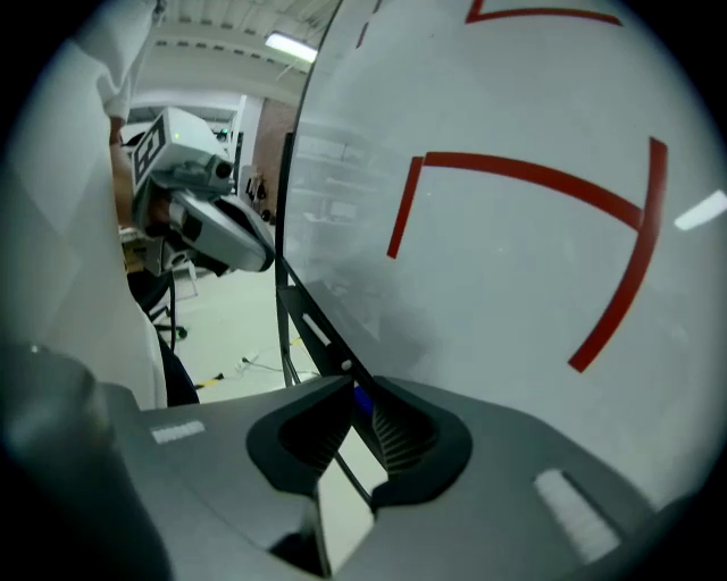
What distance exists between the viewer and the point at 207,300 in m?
1.159

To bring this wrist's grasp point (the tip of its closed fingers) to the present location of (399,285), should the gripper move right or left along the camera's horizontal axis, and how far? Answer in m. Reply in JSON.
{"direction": "right", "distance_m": 0.036}

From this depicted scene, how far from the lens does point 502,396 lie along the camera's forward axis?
0.078 metres

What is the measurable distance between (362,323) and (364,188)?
139 mm

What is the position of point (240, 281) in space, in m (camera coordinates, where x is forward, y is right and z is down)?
(1.438, -1.184, -0.069)

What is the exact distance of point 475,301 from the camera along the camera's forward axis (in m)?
0.091

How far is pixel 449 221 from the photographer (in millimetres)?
97

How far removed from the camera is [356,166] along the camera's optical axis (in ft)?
0.511

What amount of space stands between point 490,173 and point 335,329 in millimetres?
233

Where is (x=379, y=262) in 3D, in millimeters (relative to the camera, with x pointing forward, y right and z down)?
(151, 15, -24)

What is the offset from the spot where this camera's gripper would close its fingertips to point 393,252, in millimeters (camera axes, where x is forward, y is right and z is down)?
(30, 31, -83)

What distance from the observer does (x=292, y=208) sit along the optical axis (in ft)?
1.072

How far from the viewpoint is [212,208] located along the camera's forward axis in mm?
108

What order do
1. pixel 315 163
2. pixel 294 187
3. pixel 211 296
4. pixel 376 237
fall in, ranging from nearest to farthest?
pixel 376 237 → pixel 315 163 → pixel 294 187 → pixel 211 296

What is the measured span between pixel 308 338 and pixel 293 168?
0.345 meters

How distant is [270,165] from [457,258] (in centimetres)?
539.2

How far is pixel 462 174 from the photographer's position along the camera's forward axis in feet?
0.272

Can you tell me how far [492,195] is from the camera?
73mm

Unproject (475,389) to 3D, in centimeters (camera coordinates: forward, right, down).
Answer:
(9.3, 7.4, 6.7)

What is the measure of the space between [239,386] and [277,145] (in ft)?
16.731

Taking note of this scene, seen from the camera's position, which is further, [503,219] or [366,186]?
[366,186]

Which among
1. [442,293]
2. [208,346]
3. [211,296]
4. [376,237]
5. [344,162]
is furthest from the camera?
[211,296]

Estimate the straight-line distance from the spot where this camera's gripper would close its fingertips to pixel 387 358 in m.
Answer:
0.062

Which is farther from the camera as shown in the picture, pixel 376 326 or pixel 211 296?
pixel 211 296

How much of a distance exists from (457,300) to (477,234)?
0.042 m

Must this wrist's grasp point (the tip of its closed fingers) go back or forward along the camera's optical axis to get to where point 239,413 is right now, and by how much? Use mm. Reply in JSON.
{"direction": "back", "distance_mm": 60}

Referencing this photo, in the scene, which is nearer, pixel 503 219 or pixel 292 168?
pixel 503 219
